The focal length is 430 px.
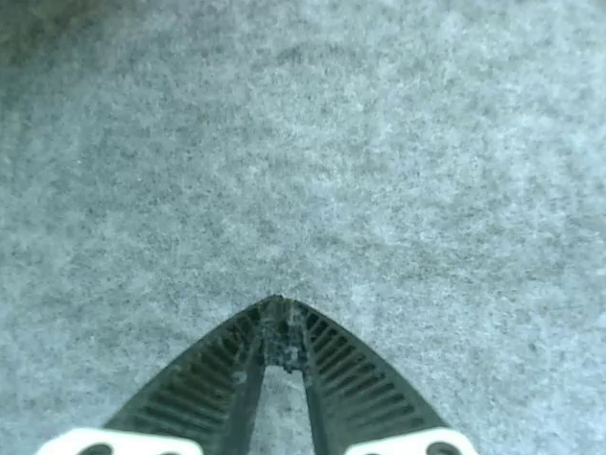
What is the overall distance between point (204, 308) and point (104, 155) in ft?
0.21

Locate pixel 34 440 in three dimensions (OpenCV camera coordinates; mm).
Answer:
(-84, 67, 137)

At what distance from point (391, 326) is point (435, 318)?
14 millimetres

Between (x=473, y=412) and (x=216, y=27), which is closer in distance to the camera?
(x=473, y=412)

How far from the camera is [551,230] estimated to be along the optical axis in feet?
0.44

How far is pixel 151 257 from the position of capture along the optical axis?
144 millimetres

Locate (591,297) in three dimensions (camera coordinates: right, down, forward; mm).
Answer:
(89, 21, 131)

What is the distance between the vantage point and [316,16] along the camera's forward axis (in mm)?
153

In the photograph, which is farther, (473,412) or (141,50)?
(141,50)

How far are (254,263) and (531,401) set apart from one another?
3.70 inches

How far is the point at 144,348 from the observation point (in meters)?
0.14

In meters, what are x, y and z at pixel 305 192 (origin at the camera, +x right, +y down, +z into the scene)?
(0.001, -0.012, 0.143)

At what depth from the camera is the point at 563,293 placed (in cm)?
13.2

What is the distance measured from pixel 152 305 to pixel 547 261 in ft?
0.41

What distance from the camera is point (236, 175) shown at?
0.479 ft

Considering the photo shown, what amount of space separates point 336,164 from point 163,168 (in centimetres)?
5.9

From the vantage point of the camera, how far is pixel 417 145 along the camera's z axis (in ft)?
0.47

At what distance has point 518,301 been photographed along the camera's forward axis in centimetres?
13.3

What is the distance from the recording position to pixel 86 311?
0.467ft

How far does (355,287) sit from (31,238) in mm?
109

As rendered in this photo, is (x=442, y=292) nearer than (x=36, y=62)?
Yes
